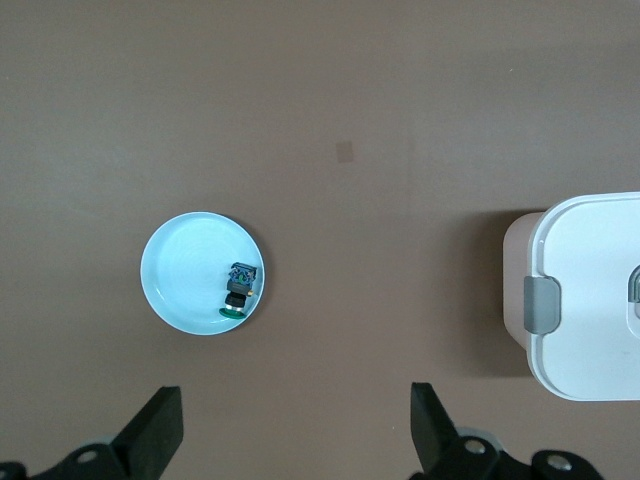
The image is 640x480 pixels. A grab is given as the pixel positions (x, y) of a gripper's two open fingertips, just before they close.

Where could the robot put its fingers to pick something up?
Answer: [[220, 298], [239, 330]]

